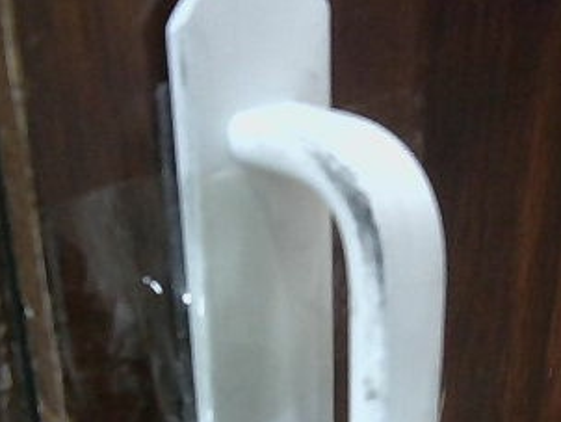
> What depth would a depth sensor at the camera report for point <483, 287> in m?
0.203
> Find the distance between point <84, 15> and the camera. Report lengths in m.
0.118
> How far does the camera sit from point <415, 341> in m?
0.119
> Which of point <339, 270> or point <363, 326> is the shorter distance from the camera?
point <363, 326>
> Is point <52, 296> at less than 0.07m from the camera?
Nope.
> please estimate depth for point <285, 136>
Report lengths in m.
0.122
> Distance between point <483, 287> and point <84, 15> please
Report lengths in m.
0.121
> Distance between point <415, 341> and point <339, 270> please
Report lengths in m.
0.031
